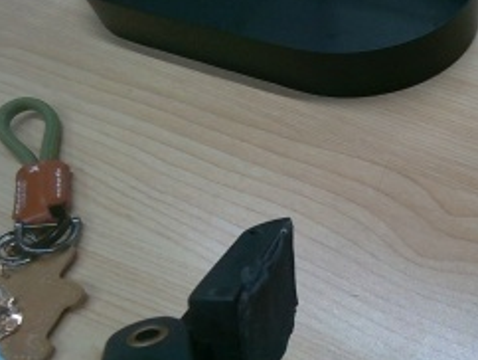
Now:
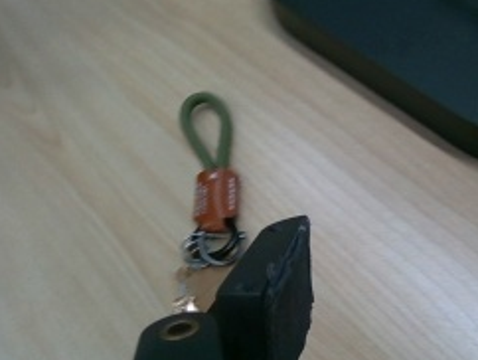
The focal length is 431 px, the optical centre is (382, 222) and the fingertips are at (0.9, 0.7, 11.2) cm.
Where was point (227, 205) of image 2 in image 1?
[53, 194]
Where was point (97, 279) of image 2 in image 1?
out of view
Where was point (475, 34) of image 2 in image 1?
out of view
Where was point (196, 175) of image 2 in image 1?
[15, 174]
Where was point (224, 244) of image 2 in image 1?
[50, 231]
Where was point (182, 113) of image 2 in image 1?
out of view
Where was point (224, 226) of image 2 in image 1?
[50, 215]
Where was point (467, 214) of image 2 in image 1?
[323, 144]
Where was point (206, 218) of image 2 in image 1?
[28, 212]
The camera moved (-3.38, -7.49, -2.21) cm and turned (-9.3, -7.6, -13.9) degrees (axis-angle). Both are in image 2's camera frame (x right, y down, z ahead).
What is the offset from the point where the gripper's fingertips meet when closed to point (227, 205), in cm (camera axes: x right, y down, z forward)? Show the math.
Match in image 1: (53, 194)
Lens distortion: small
Without the rotation = (53, 194) rotated by (9.3, 7.6, 13.9) degrees = (148, 60)
Parallax in y = 60 - 205 = -145 px
Pixels from centre = 60 - 222 = -162 px
Depth = (focal length · move down - pixels from centre · move ahead) / parallax = (431 · (-7.49) - (-162) · (-2.21)) / (-145) = (-3228.19 - 358.02) / (-145) = -3586.21 / (-145) = 24.7 cm
Right of the camera = (x - centre x) · depth / focal length = (227 - 382) · 24.7 / 431 = -8.9 cm
Down from the camera = (y - centre y) · depth / focal length = (205 - 222) · 24.7 / 431 = -1.0 cm
Offset = (right, down, depth) - fingertips = (-8.9, -1.0, 24.7) - (0.9, 0.7, 11.2) = (-9.8, -1.7, 13.5) cm
Between the fingers? no
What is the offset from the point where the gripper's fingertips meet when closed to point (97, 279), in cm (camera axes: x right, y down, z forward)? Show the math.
Match in image 1: out of view, so can't triangulate
Depth by eye ≈ 24.2 cm
Right of the camera ≈ -16.2 cm
Down from the camera ≈ 3.2 cm
Offset = (right, down, depth) - fingertips = (-16.2, 3.2, 24.2) - (0.9, 0.7, 11.2) = (-17.1, 2.5, 13.0) cm
Between the fingers? no
